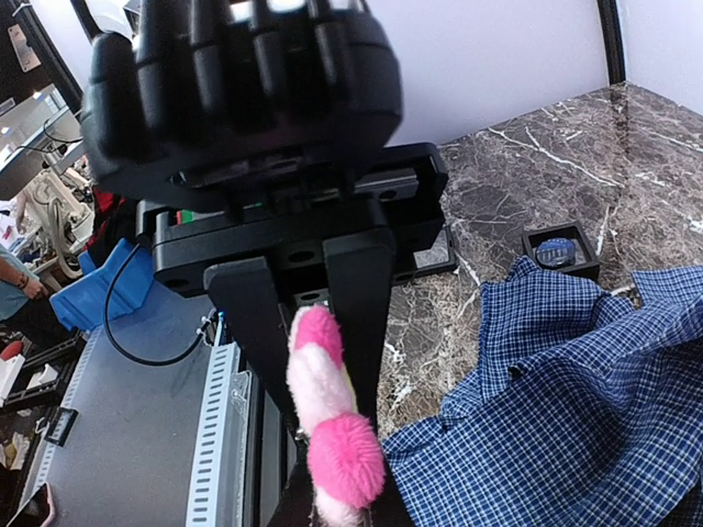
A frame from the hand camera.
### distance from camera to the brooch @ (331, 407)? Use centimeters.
~7.5 cm

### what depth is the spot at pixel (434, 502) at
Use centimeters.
~20.3 cm

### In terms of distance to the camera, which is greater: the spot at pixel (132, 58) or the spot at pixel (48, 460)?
The spot at pixel (48, 460)

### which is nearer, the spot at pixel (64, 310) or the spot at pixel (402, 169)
The spot at pixel (402, 169)

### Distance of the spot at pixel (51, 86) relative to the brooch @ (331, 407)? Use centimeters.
~93.2 cm

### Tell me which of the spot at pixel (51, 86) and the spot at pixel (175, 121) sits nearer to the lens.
The spot at pixel (175, 121)

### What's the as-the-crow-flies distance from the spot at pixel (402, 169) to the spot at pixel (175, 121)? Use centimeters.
~9.4 cm

